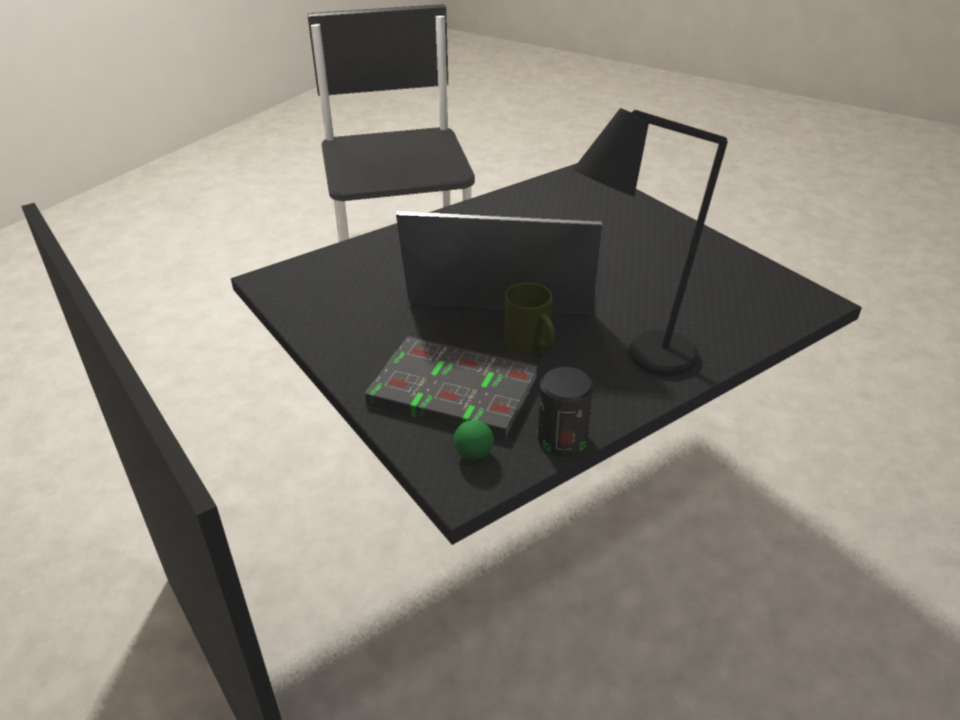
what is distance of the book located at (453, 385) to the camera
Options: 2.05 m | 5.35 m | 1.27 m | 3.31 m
1.27 m
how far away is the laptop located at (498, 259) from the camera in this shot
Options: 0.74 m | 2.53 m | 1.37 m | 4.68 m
1.37 m
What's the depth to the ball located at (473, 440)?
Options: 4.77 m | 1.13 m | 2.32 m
1.13 m
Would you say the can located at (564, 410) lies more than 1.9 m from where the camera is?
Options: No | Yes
No
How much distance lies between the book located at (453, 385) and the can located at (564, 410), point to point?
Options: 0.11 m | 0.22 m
0.22 m
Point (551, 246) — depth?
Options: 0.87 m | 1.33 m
1.33 m
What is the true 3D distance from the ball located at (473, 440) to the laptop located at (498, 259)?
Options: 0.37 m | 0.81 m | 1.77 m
0.37 m
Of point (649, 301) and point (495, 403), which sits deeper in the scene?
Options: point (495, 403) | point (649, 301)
point (649, 301)
